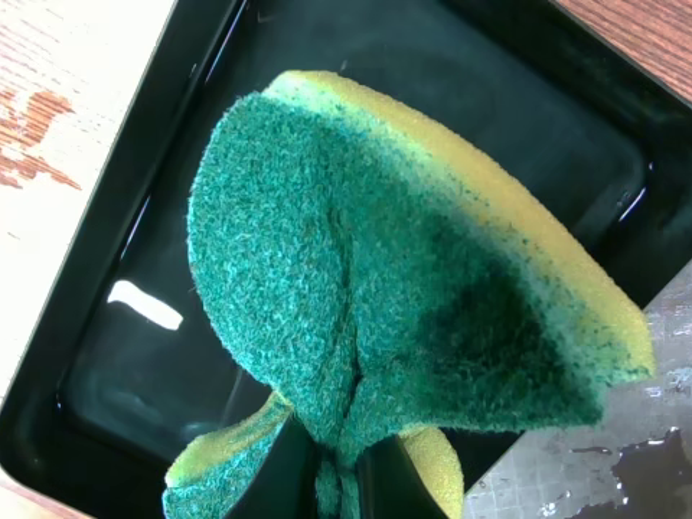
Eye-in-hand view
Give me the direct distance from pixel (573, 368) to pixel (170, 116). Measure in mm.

160 mm

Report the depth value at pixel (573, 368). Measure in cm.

6.5 cm

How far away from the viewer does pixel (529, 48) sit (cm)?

16.6 cm

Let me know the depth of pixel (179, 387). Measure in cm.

22.9 cm

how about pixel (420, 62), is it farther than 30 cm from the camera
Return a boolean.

false

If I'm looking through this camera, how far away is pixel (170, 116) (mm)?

172 mm

